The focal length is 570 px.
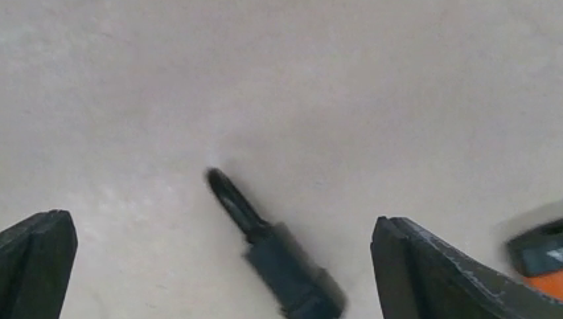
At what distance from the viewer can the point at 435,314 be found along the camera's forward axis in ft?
0.343

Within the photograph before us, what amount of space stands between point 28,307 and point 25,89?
0.672 ft

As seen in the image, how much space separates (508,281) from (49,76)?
25.8cm

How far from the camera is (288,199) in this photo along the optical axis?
299mm

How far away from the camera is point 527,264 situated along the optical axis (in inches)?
11.18

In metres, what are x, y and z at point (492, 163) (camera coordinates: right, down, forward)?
(0.110, 0.002, 0.303)

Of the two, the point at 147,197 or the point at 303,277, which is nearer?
the point at 303,277

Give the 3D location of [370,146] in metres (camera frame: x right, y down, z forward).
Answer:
(0.046, -0.007, 0.300)

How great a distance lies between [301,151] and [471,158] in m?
0.089

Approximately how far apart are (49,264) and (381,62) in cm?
21.4

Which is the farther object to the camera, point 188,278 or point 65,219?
point 188,278

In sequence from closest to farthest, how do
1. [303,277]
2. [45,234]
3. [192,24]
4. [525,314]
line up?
[525,314], [45,234], [303,277], [192,24]

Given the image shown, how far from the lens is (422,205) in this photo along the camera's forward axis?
11.89 inches

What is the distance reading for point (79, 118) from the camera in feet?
0.962

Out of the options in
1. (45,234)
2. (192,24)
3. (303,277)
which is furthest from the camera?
(192,24)

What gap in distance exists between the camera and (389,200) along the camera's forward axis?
30.1 cm

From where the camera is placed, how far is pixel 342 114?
29.9 cm

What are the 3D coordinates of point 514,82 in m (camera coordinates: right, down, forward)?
(0.122, -0.040, 0.302)

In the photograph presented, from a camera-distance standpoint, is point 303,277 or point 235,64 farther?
point 235,64

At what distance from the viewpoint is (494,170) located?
0.303m

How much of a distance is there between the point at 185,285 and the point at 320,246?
7.3cm

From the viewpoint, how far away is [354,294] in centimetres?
30.2
